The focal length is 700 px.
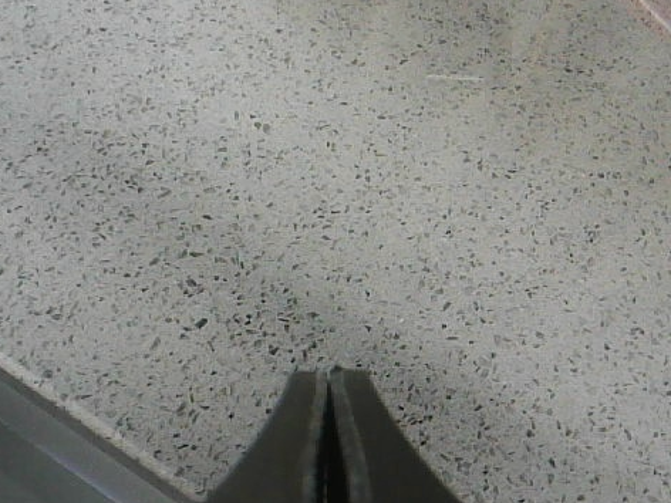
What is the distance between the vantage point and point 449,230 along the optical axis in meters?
0.255

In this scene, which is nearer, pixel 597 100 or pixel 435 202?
pixel 435 202

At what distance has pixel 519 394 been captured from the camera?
0.230 meters

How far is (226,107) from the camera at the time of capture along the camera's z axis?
0.264 m

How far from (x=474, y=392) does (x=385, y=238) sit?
6.1 cm

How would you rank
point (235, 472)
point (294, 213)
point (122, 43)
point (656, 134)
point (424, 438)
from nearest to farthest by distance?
point (235, 472), point (424, 438), point (294, 213), point (122, 43), point (656, 134)

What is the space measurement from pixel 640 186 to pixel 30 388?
23.2 cm

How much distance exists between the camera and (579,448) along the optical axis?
224mm

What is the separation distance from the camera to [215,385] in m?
0.215

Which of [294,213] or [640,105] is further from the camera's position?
[640,105]

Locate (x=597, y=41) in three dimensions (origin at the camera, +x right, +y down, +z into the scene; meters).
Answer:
(0.116, -0.093, 0.313)

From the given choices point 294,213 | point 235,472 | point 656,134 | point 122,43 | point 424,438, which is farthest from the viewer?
point 656,134

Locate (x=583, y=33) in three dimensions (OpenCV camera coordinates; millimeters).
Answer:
(110, -97, 314)

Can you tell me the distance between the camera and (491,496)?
8.35 inches

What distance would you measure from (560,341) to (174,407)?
0.130 metres

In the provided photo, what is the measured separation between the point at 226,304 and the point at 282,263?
2.4 centimetres

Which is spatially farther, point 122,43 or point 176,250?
point 122,43

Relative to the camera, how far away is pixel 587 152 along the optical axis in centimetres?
28.3

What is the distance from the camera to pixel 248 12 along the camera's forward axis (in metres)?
0.288

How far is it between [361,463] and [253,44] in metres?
0.229

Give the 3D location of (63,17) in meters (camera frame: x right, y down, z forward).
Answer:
(-0.105, -0.090, 0.271)

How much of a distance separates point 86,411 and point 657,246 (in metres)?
0.210

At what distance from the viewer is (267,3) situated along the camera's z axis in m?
0.292
